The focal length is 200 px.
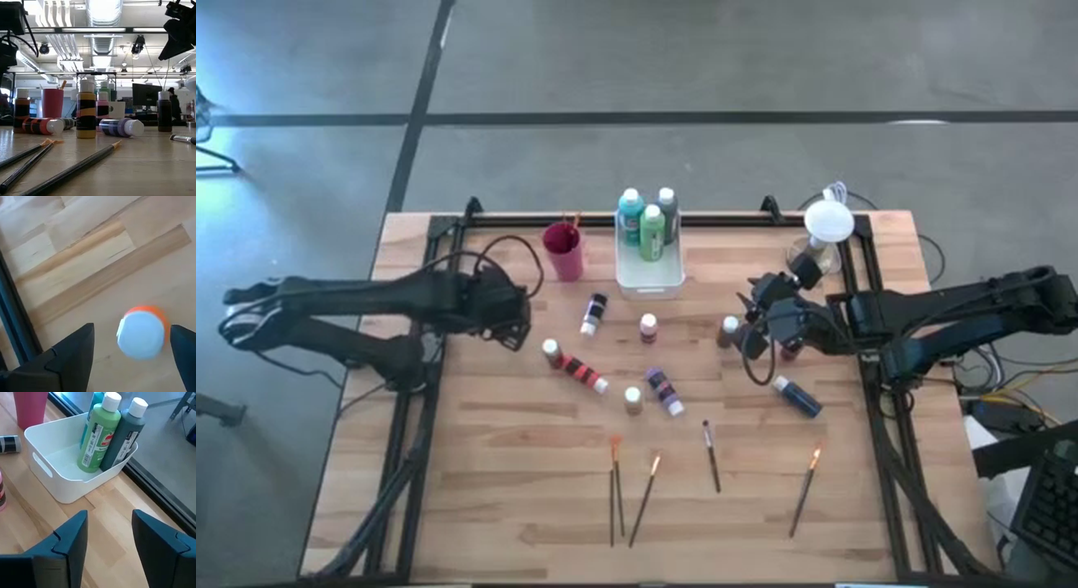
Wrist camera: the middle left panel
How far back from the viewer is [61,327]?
0.23 m

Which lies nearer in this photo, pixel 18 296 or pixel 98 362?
pixel 98 362

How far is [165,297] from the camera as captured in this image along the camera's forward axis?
0.20 metres

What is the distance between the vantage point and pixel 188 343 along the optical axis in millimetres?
82

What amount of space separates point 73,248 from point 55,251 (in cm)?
2.3

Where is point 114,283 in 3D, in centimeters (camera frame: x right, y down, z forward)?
(1.8, -1.2, 21.4)

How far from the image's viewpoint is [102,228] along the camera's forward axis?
0.726ft

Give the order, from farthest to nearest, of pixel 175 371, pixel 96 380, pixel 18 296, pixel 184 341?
pixel 18 296 → pixel 96 380 → pixel 175 371 → pixel 184 341

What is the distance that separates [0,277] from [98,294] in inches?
4.58

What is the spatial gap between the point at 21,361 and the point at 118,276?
0.14m

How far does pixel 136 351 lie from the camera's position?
10.7 centimetres

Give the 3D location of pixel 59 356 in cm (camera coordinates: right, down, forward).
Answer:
(-1.3, 2.2, 6.9)

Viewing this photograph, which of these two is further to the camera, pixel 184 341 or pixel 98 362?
pixel 98 362

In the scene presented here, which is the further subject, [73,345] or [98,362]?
[98,362]

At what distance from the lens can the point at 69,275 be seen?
230 millimetres

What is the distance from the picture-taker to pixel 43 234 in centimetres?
24.3

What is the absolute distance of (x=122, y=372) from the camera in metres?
0.20

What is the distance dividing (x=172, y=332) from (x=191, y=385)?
29 mm

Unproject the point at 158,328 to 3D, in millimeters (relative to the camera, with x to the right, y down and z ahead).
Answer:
(33, 19, 103)

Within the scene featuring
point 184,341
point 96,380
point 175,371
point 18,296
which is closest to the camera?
point 184,341

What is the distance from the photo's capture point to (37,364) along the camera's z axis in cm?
6.4

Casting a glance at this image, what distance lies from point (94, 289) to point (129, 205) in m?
0.10

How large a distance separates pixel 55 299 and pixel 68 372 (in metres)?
0.17
